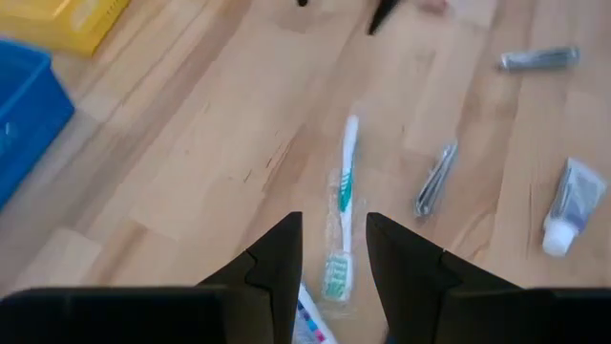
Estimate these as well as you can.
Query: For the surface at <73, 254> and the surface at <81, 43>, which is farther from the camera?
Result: The surface at <81, 43>.
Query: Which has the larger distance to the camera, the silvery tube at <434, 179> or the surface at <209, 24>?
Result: The surface at <209, 24>.
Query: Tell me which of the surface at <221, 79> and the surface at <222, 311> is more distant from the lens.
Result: The surface at <221, 79>.
